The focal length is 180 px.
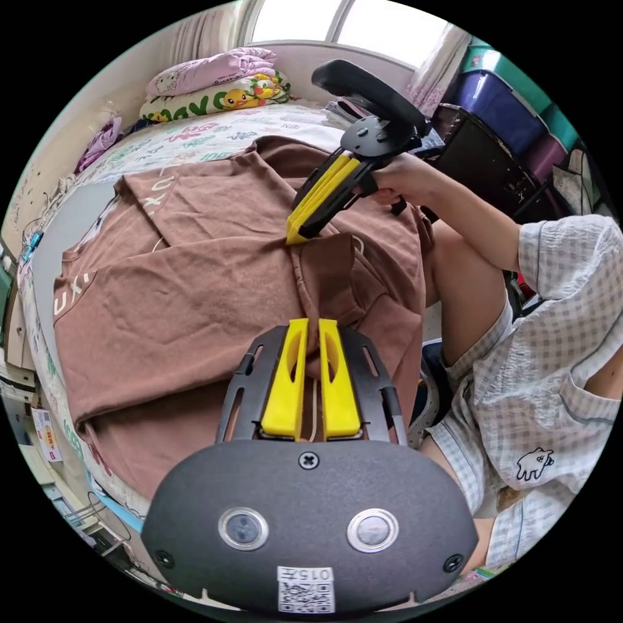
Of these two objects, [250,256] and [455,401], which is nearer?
[250,256]

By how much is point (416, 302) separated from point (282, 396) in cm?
27.3

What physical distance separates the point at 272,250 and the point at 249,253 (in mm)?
31

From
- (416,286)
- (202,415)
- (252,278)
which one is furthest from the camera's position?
(416,286)

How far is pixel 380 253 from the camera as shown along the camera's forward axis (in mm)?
270

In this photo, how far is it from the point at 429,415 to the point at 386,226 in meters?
0.569

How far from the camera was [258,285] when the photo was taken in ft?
0.703

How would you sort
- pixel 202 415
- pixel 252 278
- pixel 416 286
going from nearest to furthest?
pixel 202 415 → pixel 252 278 → pixel 416 286

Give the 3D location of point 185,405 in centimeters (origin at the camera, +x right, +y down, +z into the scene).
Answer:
(-14.3, 9.8, 15.7)

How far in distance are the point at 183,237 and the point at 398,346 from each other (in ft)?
1.110

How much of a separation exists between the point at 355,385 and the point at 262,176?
14.99 inches

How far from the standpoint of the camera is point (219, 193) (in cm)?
26.0

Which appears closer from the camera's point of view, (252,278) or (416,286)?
(252,278)

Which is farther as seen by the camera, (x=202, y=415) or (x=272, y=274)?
(x=272, y=274)

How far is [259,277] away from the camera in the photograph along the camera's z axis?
21.8 centimetres

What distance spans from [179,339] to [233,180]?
0.310m

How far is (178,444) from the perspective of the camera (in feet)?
0.447

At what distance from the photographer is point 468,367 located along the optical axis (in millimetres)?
353

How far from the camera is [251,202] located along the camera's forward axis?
0.263m

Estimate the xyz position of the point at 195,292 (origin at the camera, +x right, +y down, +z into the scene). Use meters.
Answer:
(-0.146, -0.029, 0.195)

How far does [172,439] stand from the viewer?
0.136 m

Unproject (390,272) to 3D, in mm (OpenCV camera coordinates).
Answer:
(120, -68, 265)

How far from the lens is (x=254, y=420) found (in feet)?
0.200
